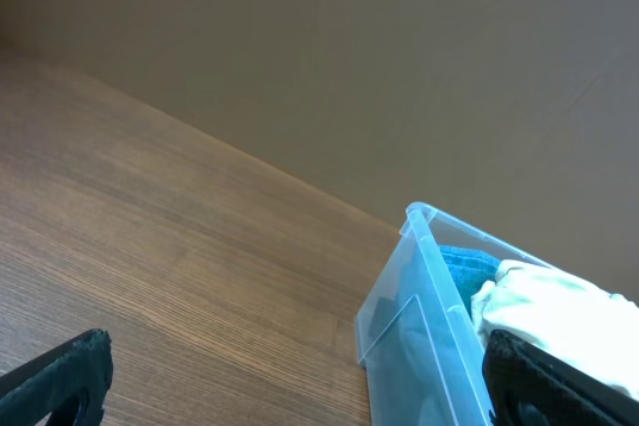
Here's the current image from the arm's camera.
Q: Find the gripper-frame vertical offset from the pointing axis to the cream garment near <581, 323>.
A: down by 13.4 cm
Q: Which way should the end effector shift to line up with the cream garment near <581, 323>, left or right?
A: right
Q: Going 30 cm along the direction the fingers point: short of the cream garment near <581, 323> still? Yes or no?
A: no
